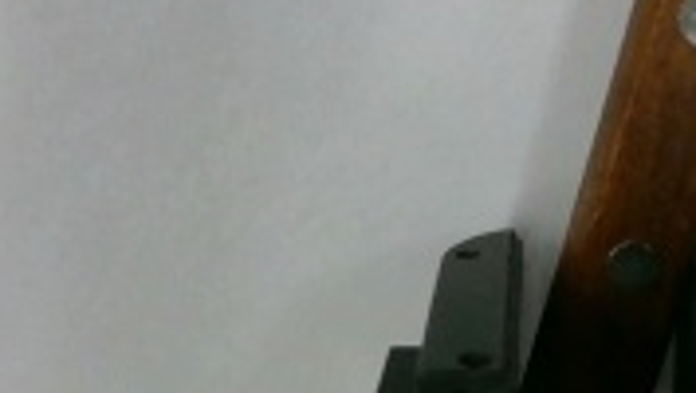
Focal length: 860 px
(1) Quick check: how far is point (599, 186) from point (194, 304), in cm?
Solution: Around 6.0 cm.
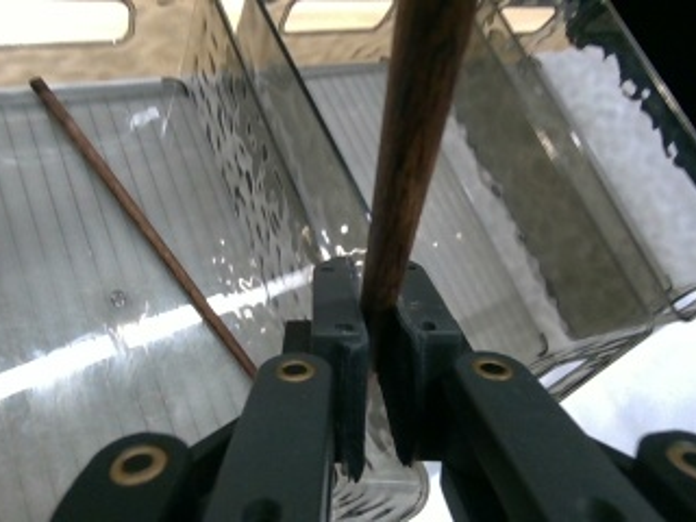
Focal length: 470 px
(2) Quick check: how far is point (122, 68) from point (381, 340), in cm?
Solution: Around 25.0 cm.
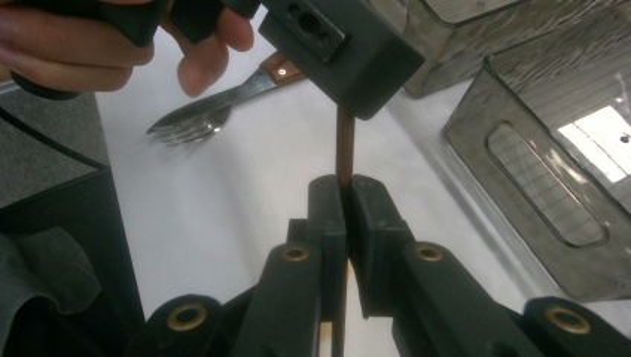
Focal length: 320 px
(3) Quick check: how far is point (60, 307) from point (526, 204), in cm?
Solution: Around 34.2 cm.
